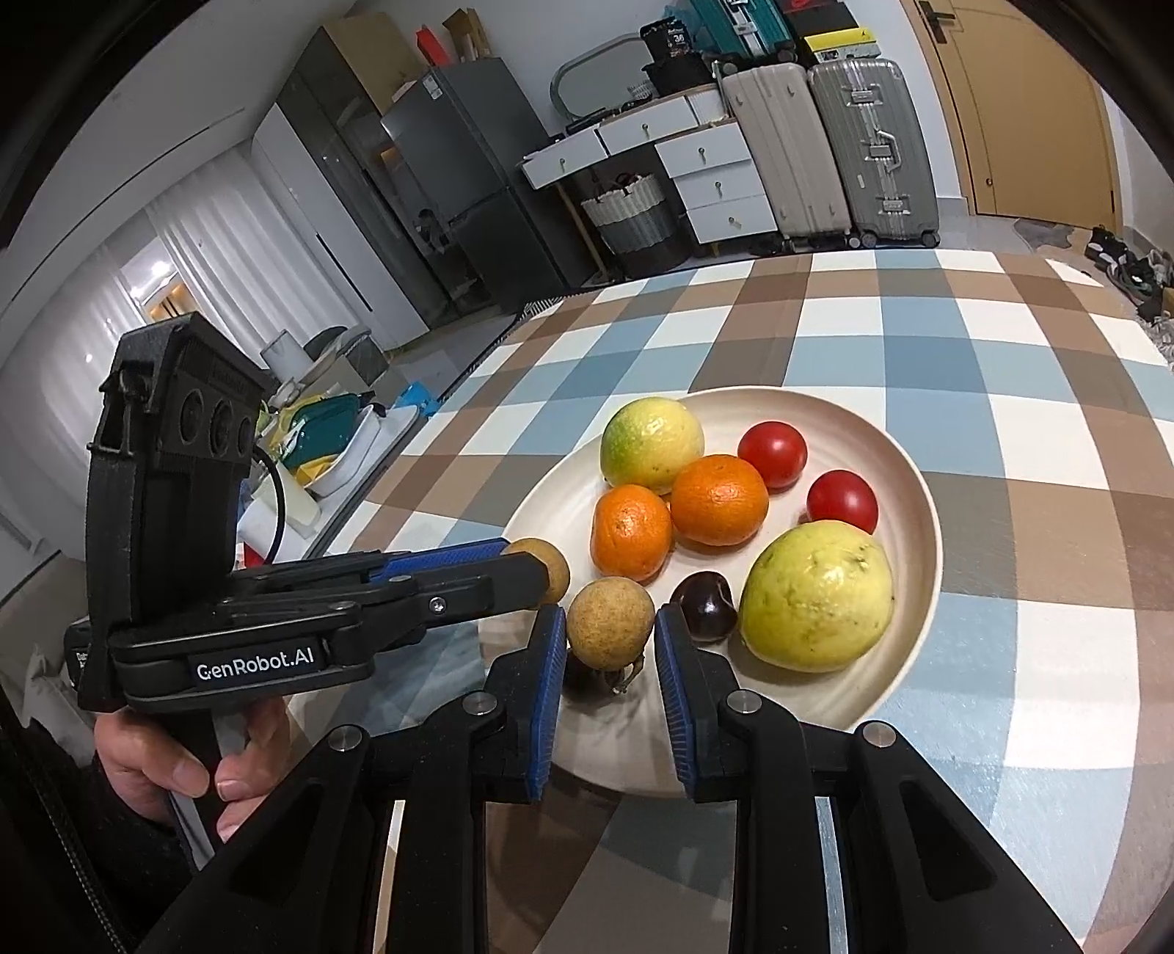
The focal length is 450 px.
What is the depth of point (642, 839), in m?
0.128
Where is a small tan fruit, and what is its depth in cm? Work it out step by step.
Pixel: (609, 617)
Endpoints: (589, 666), (628, 579)
Apparent span = sqrt((628 - 589)^2 + (666 - 579)^2) = 95 px
Real span: about 2.7 cm
Distance = focal length * real span / apparent span = 450 * 2.7 / 95 = 12.8 cm
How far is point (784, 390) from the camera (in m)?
0.210
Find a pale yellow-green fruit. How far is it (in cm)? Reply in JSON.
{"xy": [817, 597], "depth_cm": 11.5}
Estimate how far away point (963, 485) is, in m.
0.159
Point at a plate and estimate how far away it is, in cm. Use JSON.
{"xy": [613, 743], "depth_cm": 14.9}
